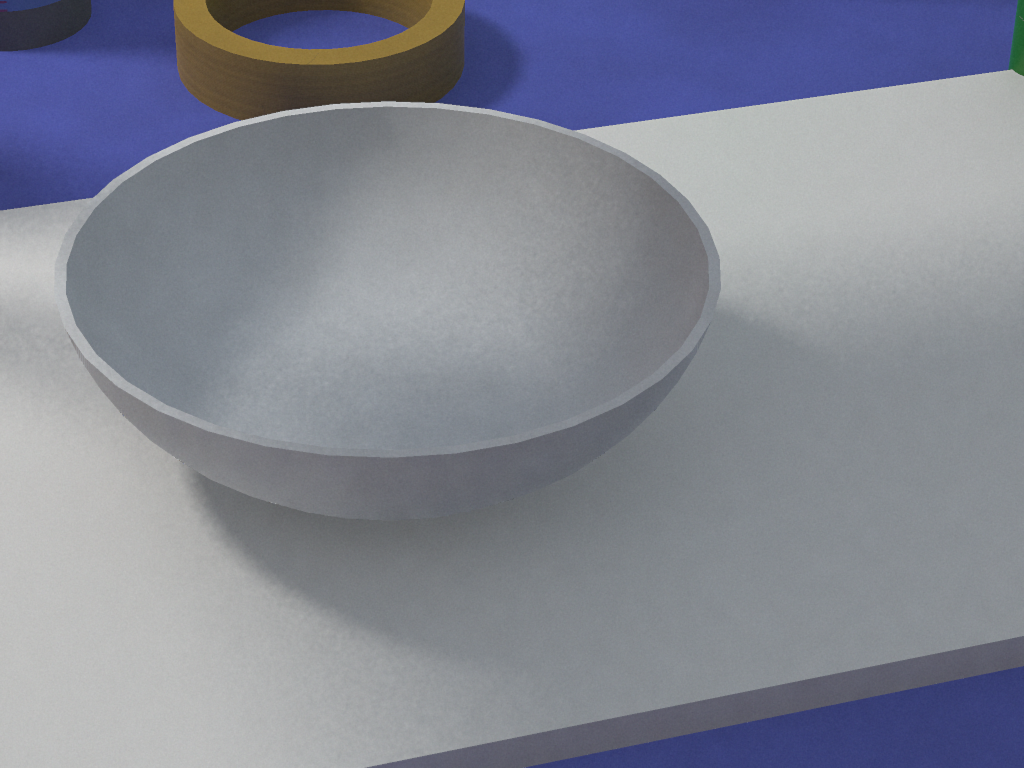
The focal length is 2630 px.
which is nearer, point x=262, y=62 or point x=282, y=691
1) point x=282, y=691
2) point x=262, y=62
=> 1) point x=282, y=691
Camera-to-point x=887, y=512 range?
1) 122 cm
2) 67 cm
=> 2) 67 cm
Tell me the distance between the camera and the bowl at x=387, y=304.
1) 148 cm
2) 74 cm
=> 2) 74 cm
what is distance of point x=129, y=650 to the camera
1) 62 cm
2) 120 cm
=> 1) 62 cm
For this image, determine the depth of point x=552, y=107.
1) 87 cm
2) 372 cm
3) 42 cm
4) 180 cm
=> 1) 87 cm
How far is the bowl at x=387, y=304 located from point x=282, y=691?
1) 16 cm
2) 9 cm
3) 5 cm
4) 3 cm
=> 1) 16 cm
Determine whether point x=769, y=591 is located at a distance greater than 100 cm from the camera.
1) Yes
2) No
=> 2) No
